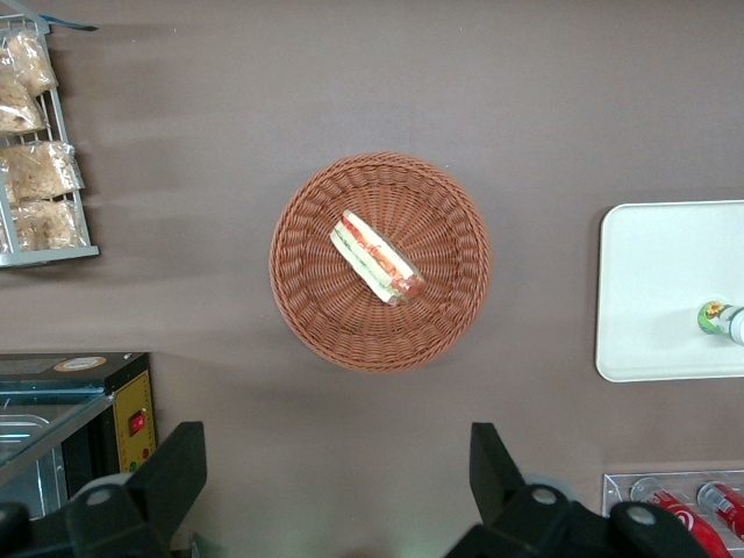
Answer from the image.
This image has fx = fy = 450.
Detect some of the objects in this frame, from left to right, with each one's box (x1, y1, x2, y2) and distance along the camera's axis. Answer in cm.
1. plastic bagged bread: [0, 142, 83, 200], 55.6 cm
2. plastic bagged bread: [0, 29, 57, 96], 53.5 cm
3. gray plastic crate: [0, 0, 99, 267], 56.7 cm
4. black toaster oven: [0, 352, 157, 517], 49.6 cm
5. plastic bagged bread: [13, 200, 85, 250], 56.3 cm
6. brown wicker basket: [270, 152, 491, 372], 60.9 cm
7. wrapped sandwich: [330, 210, 425, 306], 55.4 cm
8. white tray: [595, 201, 744, 382], 64.2 cm

